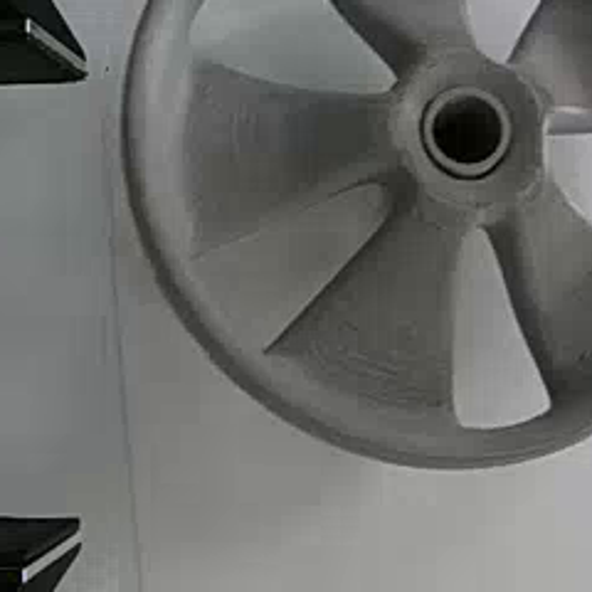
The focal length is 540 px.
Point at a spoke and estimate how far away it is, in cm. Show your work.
Position in the image: (284, 144)
Endpoints: (182, 160), (385, 134)
Span in the image = sqrt((385 - 182)^2 + (160 - 134)^2) = 205 px
Actual span: about 8.9 cm
Depth = focal length * actual span / span in the image = 540 * 8.9 / 205 = 23.4 cm
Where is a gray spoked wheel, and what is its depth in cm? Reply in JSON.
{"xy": [245, 146], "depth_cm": 23.8}
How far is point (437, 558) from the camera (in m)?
0.33
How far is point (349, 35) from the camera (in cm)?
35.5
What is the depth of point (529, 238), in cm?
24.5
